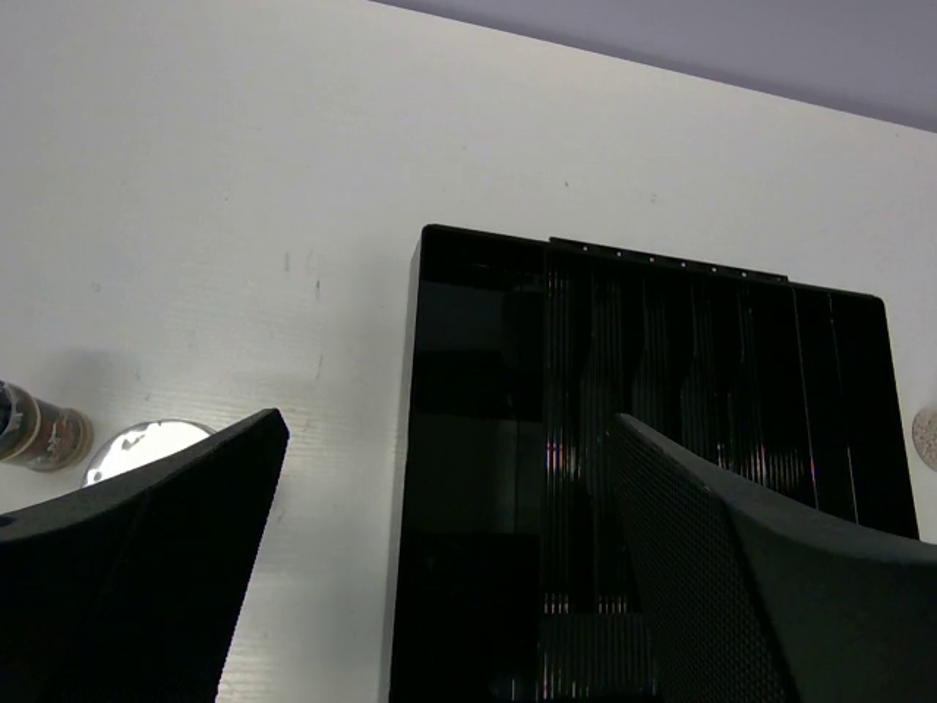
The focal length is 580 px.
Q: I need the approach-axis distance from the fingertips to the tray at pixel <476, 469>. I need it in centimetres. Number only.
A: 11.1
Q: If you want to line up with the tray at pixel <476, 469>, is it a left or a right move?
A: right
